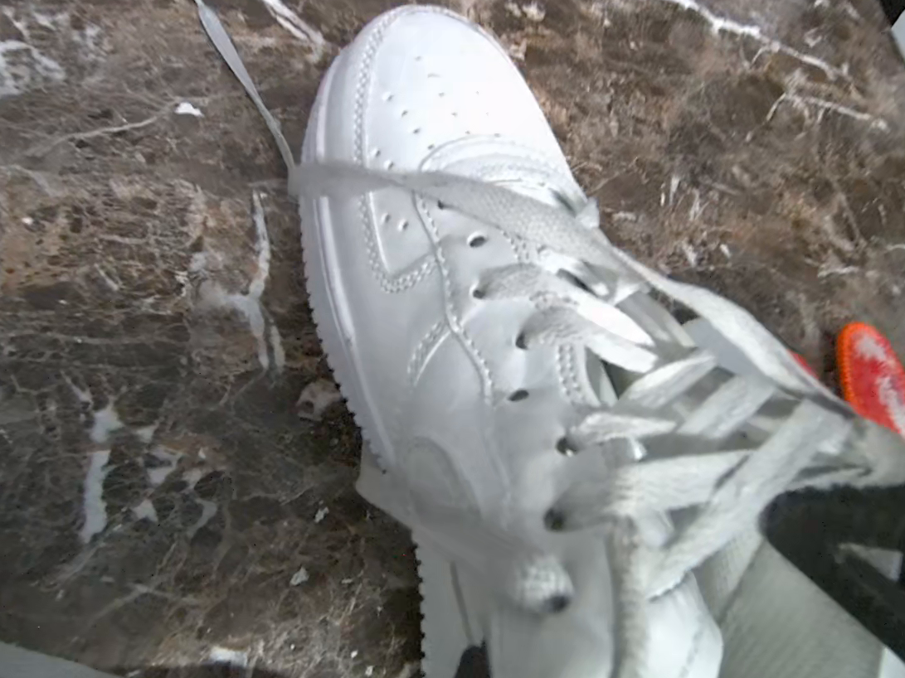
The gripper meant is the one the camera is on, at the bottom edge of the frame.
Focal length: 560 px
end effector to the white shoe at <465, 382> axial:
4.3 centimeters.
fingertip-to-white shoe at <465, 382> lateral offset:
0.7 centimeters to the left.
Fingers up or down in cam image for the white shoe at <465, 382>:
Up.
